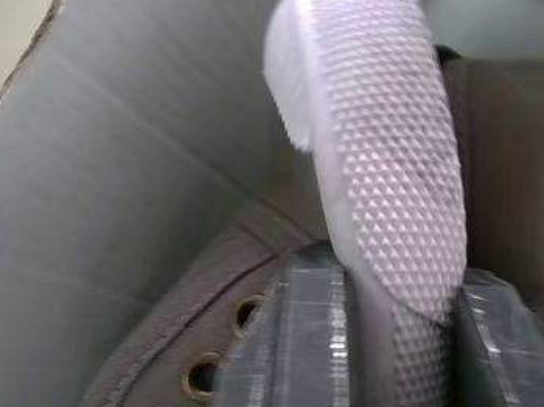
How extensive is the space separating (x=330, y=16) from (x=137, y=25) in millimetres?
51

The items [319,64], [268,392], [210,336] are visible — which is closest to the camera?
[268,392]

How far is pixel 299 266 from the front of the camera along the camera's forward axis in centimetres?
8.4

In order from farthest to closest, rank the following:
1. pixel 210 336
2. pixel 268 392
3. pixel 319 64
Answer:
pixel 210 336, pixel 319 64, pixel 268 392

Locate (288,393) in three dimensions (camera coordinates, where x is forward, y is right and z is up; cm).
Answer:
(6.2, 0.2, -1.9)

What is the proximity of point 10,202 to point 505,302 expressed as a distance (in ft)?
0.288

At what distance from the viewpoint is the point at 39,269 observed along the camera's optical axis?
0.411ft

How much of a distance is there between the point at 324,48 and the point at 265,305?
0.122 ft

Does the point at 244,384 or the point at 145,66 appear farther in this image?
the point at 145,66

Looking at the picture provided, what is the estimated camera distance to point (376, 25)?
88 millimetres

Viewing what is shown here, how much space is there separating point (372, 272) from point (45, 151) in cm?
7.1

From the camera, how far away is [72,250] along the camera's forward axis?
130 mm

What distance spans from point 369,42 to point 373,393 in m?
0.048

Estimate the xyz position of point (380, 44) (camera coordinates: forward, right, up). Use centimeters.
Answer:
(8.6, 1.5, 2.2)

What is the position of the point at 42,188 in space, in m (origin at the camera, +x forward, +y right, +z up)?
(0.121, -0.043, 0.003)

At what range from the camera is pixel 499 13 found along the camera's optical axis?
0.165m

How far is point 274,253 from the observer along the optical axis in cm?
13.7

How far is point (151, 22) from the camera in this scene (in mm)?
130

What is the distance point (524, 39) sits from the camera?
0.157 metres

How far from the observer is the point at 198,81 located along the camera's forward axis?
0.145m

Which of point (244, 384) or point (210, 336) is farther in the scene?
point (210, 336)

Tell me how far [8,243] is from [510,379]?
0.093 meters

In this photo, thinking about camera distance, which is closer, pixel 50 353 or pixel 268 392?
pixel 268 392
